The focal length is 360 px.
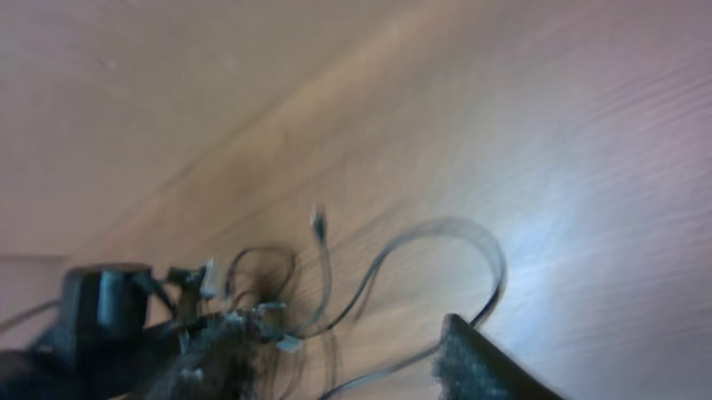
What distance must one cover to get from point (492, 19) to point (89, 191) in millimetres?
779

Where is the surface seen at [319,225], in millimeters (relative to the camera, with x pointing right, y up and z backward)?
(-47, -39, -516)

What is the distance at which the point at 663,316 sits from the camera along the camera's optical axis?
11.90 inches

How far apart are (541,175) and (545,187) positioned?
0.044 feet

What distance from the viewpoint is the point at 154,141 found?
2.056 ft

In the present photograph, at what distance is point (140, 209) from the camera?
0.80 m

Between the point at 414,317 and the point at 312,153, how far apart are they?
27.6 centimetres

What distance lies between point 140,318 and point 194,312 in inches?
3.03

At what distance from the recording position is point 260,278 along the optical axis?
0.56 metres

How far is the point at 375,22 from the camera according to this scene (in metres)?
0.51

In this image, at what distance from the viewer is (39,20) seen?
0.39m

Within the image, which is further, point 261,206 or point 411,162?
point 261,206

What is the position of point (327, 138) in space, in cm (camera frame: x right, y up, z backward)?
(-3.8, 8.8, -53.5)

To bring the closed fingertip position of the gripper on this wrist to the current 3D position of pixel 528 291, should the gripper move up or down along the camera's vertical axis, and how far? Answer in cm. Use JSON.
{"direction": "down", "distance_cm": 5.9}

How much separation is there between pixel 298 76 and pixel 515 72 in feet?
1.04

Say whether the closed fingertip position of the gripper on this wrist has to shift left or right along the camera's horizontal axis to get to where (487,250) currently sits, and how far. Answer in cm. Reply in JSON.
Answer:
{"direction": "right", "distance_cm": 14.5}

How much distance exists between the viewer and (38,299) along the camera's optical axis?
92.8 cm

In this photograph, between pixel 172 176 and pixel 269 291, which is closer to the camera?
pixel 269 291

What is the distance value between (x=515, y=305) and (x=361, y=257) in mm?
190

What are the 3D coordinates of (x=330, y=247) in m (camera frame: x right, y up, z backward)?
(-0.030, -0.068, -0.500)

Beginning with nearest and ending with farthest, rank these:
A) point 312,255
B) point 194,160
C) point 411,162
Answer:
point 411,162 → point 312,255 → point 194,160

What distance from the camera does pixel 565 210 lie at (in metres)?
0.35

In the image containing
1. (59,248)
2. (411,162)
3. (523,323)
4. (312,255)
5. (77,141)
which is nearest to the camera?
(523,323)

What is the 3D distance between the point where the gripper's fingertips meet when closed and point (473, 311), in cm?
33.0

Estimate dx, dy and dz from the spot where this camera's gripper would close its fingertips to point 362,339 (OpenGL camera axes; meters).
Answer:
(0.012, -0.142, -0.356)

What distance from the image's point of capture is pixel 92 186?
700mm
